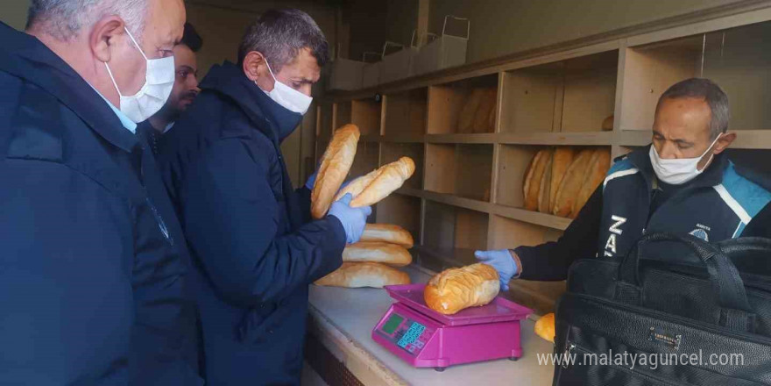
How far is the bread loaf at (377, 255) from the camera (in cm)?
221.9
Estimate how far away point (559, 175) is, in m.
2.297
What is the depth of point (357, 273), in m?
2.141
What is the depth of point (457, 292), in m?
1.448
